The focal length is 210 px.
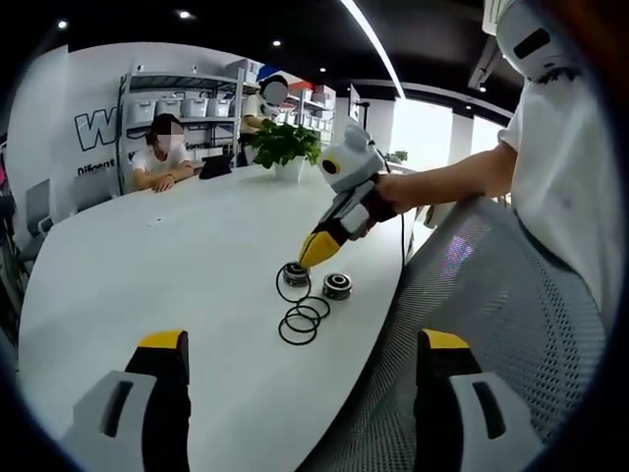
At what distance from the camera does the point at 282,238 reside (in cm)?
43.2

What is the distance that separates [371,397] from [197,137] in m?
3.233

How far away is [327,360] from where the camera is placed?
191 millimetres

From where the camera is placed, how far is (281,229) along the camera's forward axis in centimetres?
47.1

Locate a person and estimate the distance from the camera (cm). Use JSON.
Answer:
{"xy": [162, 157], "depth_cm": 98.1}

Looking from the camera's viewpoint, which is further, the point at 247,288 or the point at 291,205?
the point at 291,205

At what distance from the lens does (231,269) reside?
0.318m

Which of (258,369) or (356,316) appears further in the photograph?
(356,316)

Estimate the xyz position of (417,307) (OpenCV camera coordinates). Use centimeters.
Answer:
(14.4, 9.2, 24.2)

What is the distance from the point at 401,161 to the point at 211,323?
483.5 cm

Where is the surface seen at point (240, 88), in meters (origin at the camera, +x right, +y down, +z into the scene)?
(-0.888, -1.910, 2.029)

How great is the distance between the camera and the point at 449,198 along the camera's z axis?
0.277 meters

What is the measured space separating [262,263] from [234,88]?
10.275 ft

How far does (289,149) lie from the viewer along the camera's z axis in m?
0.866

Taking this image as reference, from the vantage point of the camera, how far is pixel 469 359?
0.061m

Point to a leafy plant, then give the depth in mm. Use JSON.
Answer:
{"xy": [280, 143], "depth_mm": 855}

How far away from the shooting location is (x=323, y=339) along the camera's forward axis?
0.709ft

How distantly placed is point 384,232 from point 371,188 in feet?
0.959

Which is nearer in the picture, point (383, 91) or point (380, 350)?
point (380, 350)
